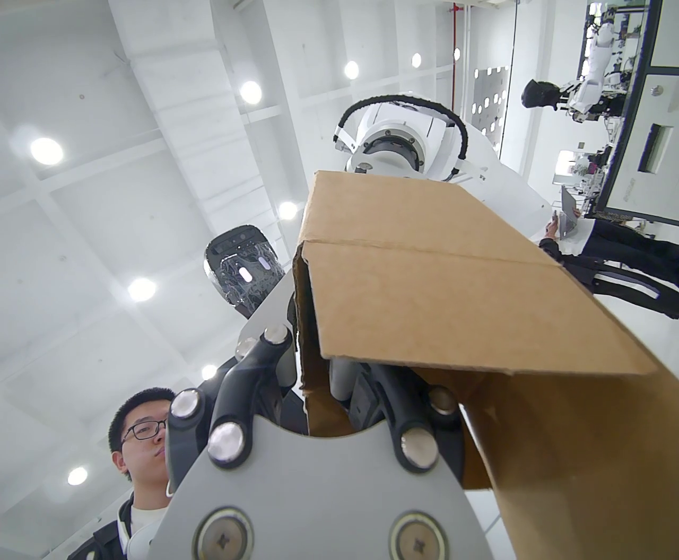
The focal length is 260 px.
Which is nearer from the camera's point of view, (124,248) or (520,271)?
(520,271)

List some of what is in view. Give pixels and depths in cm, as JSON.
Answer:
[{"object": "carton", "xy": [425, 296], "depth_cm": 8.0}]

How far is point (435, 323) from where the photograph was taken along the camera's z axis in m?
0.072

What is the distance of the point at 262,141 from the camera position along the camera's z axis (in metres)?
3.682

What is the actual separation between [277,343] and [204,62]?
394.2 cm

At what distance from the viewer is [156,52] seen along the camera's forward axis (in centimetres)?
251.3

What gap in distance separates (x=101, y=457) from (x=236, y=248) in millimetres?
4562

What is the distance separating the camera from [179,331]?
343.4 centimetres

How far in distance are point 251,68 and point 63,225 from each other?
3153 millimetres

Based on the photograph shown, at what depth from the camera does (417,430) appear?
0.206 ft

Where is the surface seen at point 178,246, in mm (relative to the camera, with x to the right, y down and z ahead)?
(-1806, -322, 3148)

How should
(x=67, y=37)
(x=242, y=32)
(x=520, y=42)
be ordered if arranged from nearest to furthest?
(x=67, y=37) < (x=242, y=32) < (x=520, y=42)

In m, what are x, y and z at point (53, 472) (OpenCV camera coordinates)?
(-3.352, 2.486, 2.846)

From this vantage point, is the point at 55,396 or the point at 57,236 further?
the point at 55,396

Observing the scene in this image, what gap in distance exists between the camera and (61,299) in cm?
254.6

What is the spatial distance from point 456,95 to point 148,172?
689.9 cm

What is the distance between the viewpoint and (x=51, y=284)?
246.2 centimetres

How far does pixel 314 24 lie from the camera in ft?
12.200
